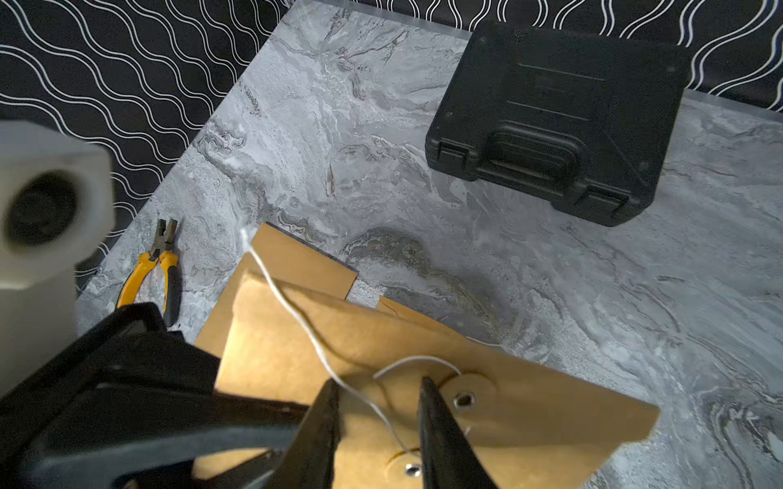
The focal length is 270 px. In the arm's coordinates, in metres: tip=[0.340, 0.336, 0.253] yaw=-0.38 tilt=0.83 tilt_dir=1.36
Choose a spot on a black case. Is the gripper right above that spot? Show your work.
Black case: pixel (556, 114)
Spot straight below the gripper: (381, 395)
Error right in the image ≈ 0.166 m
Error up in the image ≈ 0.243 m
Image right, in the arm's axes = (cos(yaw), sin(yaw)) = (cos(-0.38), sin(-0.38)) = (0.929, -0.371)
Image up, in the arm's axes = (-sin(yaw), cos(yaw)) = (0.371, 0.929)
Move = error right × image right + error up × image up = 0.166 × (0.929, -0.371) + 0.243 × (0.371, 0.929) = (0.244, 0.164) m
Goal = tip + move = (0.340, 0.336) + (0.244, 0.164) = (0.584, 0.500) m
Length of the move = √(0.244² + 0.164²) = 0.294 m
Lined up (within 0.02 m)? 0.294 ≥ 0.02, so no
